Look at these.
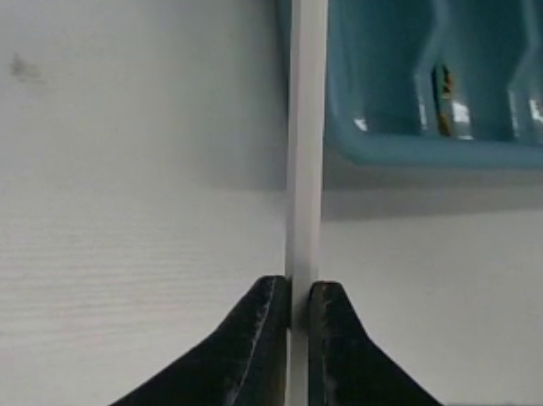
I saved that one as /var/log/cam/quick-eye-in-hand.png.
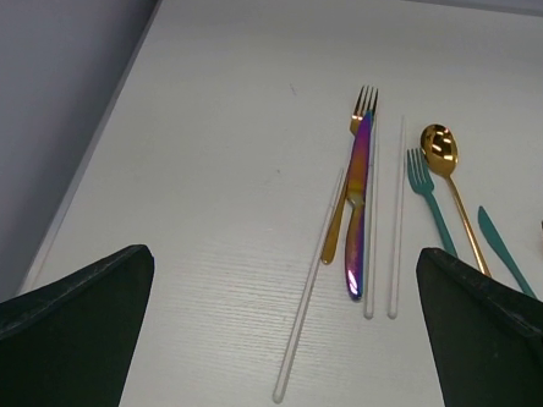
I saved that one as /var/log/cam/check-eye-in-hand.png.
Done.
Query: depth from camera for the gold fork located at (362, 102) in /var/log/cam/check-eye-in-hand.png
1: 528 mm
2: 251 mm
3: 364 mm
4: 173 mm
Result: 1
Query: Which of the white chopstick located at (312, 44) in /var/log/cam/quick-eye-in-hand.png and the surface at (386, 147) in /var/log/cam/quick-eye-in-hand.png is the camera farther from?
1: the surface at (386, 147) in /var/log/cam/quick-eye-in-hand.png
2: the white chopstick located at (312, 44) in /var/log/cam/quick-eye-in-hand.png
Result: 1
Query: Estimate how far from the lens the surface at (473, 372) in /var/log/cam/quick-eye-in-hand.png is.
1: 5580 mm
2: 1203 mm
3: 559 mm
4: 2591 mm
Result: 3
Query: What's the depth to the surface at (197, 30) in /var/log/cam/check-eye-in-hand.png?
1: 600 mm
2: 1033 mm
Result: 1
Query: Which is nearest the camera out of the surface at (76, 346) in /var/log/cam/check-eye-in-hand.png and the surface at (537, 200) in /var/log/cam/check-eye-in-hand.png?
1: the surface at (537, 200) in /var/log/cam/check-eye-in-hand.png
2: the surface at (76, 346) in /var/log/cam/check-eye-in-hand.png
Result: 2
